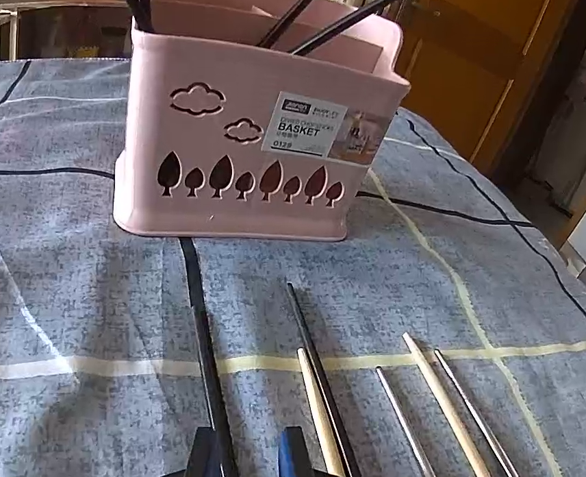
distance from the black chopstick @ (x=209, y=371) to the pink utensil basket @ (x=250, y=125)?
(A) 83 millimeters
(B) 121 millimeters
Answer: (B) 121 millimeters
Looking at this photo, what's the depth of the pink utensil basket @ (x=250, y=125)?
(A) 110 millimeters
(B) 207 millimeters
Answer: (B) 207 millimeters
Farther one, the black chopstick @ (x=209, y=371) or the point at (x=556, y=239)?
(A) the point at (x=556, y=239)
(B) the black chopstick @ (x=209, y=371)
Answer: (A) the point at (x=556, y=239)
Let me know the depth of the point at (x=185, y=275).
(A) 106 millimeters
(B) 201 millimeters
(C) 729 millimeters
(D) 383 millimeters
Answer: (B) 201 millimeters
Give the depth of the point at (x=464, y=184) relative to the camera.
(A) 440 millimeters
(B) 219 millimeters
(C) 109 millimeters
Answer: (A) 440 millimeters
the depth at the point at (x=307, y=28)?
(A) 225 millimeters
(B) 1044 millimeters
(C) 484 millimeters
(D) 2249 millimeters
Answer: (A) 225 millimeters
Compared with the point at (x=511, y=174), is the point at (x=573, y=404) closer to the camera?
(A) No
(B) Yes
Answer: (B) Yes
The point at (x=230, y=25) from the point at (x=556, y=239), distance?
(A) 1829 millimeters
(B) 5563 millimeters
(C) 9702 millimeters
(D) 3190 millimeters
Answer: (D) 3190 millimeters
